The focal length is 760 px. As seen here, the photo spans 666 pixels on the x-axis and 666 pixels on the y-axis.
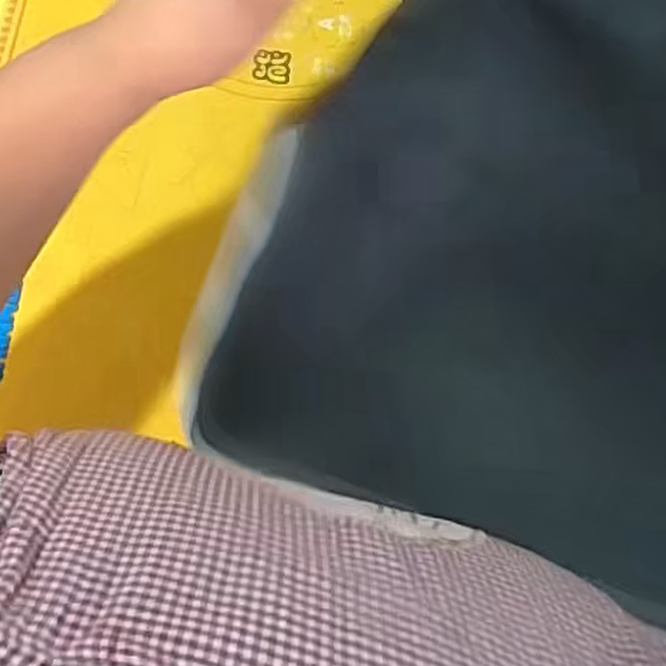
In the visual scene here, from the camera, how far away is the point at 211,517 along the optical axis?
289 mm

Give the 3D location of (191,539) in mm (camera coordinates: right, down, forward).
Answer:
(-51, 67, 275)

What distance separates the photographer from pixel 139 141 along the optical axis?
541mm

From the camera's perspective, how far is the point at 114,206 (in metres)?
0.53

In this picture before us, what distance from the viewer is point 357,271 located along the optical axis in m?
0.45

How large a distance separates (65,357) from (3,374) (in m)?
0.04

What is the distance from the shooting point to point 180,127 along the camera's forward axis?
54.6cm

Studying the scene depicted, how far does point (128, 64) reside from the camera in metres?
0.31

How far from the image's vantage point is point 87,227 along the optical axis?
0.52 metres

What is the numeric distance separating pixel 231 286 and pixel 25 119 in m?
0.14

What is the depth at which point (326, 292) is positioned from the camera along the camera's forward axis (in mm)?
450

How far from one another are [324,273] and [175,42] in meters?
0.17

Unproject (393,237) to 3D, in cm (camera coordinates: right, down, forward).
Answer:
(3.3, -5.9, 46.1)

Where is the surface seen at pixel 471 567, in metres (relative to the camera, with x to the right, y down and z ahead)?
(0.047, 0.083, 0.332)

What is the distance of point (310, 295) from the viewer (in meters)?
0.45
